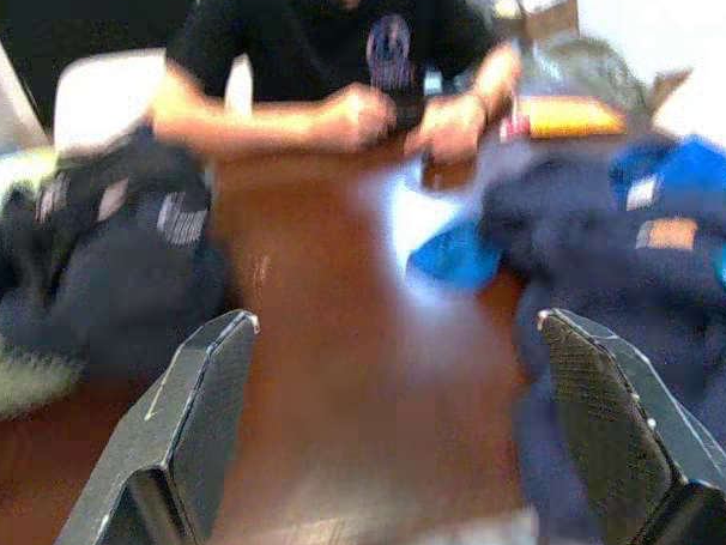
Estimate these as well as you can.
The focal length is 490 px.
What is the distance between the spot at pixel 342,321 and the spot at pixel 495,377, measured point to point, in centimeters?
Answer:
13.5 cm
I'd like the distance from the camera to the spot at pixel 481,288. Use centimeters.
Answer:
41.6 cm
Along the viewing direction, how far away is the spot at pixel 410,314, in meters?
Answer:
0.410 m
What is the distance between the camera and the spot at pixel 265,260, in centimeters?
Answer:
49.7 cm
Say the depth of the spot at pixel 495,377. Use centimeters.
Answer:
34.3 cm
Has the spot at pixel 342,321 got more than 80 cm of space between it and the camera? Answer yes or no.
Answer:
no
